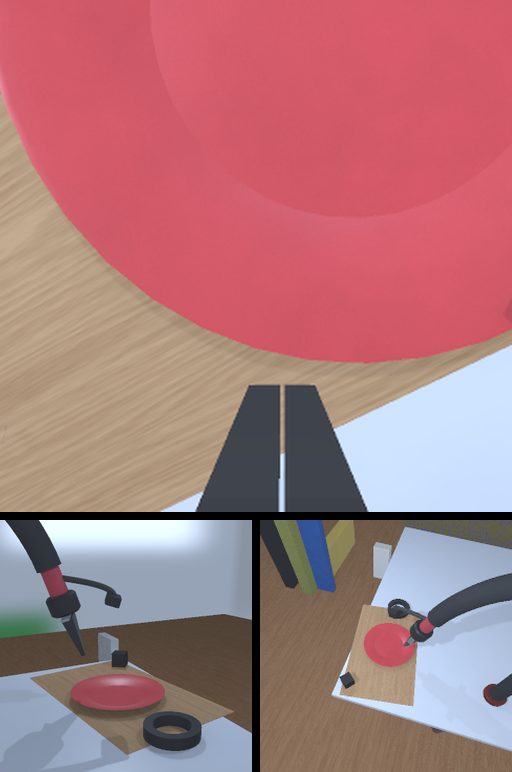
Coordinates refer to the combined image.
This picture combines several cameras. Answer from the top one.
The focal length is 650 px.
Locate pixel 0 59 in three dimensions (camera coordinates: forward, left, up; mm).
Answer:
(213, 81, 63)

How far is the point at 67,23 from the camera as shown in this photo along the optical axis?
0.213 meters

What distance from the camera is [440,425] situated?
250 mm

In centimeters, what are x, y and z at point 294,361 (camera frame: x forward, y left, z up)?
(24.9, -1.5, -4.1)

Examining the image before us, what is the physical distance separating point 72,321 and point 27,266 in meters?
0.027

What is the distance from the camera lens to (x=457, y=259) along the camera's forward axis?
0.218m

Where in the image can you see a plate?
[369, 78]

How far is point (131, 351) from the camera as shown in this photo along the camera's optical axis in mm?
258

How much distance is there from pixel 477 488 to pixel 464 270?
0.098m

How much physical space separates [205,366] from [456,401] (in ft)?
0.322

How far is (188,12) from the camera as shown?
21.4cm

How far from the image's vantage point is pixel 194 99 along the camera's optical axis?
0.727 feet

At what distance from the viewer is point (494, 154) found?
21.3 cm

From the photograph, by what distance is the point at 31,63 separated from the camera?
0.214 m
